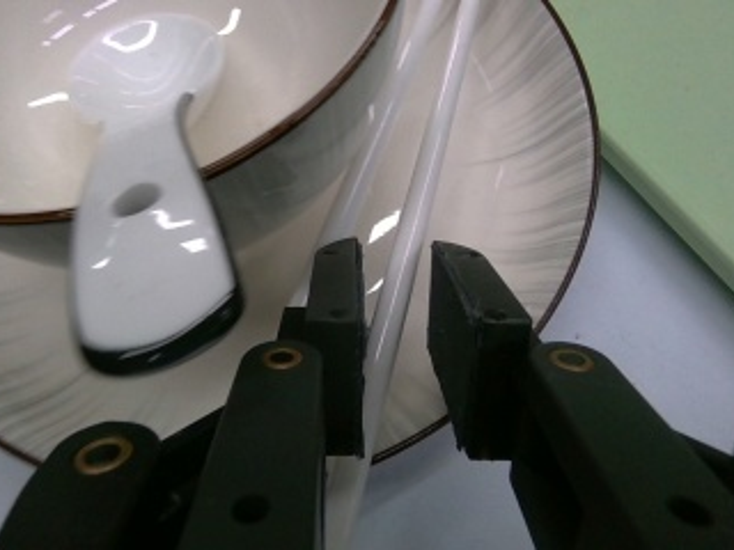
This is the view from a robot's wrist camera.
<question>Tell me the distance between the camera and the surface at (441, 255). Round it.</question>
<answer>Estimated at 9 cm.</answer>
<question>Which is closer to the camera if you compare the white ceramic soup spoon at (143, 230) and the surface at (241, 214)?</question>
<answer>The white ceramic soup spoon at (143, 230) is closer to the camera.</answer>
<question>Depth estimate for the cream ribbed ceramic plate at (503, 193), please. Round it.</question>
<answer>14 cm.</answer>
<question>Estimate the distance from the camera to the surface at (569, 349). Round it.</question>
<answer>Looks like 7 cm.</answer>
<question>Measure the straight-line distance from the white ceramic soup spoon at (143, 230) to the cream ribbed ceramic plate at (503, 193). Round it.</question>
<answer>Best guess: 10 cm.</answer>
